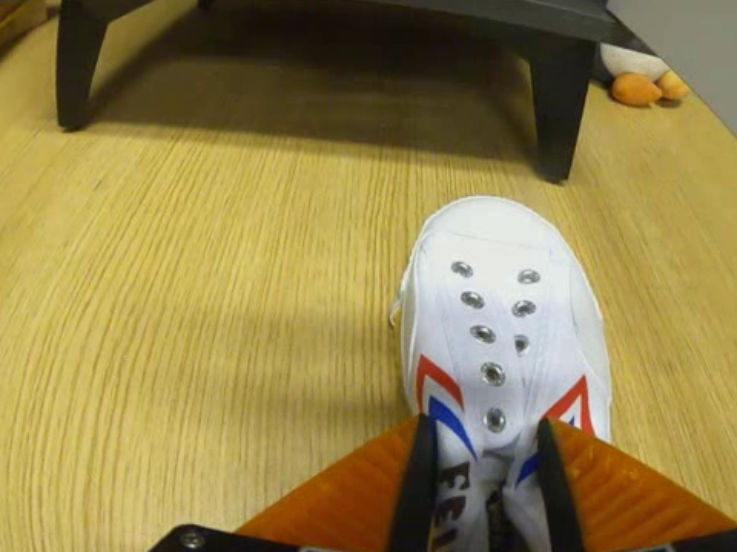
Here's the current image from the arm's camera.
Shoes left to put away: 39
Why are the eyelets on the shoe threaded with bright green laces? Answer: They aren't; the eyelets that can be seen on the shoe have no laces in them.
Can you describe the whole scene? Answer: A white canvas-style shoe with red and blue markings sits on a light wood-grain surface, with a gripper's orange fingers on either side of its near end. Behind it stands a dark piece of furniture or rack on tapered legs. A few orange and white rounded objects lie near the upper right corner.
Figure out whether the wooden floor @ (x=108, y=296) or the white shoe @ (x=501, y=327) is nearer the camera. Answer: The white shoe
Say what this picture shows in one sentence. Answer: A gripper with orange ridged fingers is holding or reaching around a white sneaker with red and blue markings on a wood-grain surface.
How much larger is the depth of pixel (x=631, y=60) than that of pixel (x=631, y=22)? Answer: 0.179 metres
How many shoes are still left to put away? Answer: 39 shoes
